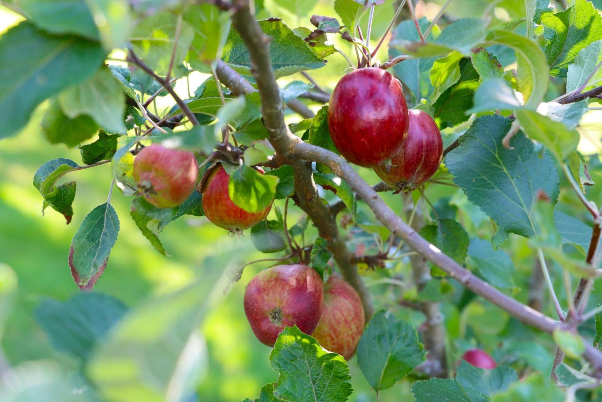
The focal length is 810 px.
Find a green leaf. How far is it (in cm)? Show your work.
Location: (501, 173)
Opposite edges: (467, 130), (535, 231)
Span in the image = √((535 - 467)² + (231 - 130)²) = 122 px
True span ≈ 8.7 cm
Distance from the camera = focal length × true span / span in the image = 810 × 8.7 / 122 = 57.8 cm
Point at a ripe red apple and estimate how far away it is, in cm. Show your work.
Location: (367, 116)
Opposite edges: (367, 68), (367, 166)
Span in the image = 166 - 68 = 98 px
True span ≈ 6.8 cm
Distance from the camera = focal length × true span / span in the image = 810 × 6.8 / 98 = 56.2 cm
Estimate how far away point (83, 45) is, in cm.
46.8
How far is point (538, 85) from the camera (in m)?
0.511
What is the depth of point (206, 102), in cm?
59.4
